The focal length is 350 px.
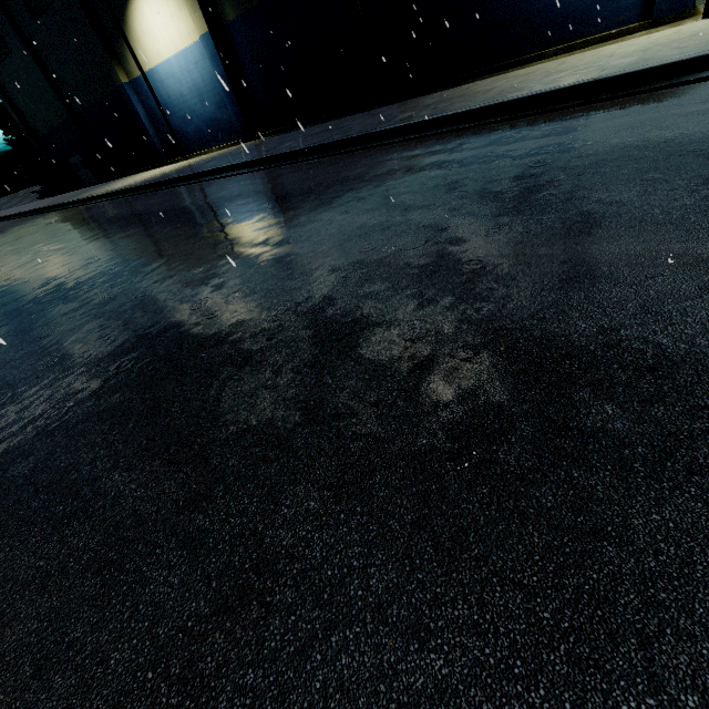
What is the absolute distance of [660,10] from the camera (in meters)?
10.8

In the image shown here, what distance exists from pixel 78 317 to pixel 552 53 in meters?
16.8

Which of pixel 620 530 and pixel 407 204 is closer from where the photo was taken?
pixel 620 530

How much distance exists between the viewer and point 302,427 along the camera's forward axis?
2.02 metres

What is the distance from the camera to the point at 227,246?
534 centimetres

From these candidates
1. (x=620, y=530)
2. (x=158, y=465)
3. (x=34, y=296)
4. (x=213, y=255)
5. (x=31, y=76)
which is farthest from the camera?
(x=31, y=76)

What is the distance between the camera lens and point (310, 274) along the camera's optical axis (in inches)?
145

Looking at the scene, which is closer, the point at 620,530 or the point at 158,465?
the point at 620,530

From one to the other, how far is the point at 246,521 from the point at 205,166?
16057mm

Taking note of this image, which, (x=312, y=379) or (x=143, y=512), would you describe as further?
(x=312, y=379)

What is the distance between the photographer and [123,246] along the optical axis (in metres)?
7.52

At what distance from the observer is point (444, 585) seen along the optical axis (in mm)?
1242

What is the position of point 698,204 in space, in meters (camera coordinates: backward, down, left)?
(-2.70, -1.14, -2.62)

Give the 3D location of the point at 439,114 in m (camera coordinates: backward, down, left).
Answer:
(-7.86, -5.31, -1.88)

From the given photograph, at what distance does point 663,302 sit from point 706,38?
8.38 meters

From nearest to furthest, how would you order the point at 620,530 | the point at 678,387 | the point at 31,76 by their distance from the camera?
the point at 620,530 → the point at 678,387 → the point at 31,76

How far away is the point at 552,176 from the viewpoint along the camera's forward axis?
3957 millimetres

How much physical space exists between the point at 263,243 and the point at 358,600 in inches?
182

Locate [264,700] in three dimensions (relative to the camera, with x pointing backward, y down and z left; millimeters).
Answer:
(-1134, 1107, 289)

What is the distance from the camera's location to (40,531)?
6.40ft

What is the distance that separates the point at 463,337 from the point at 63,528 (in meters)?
2.52

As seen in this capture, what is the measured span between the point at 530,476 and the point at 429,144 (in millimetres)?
7389

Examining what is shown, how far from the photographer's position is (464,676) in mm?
1053
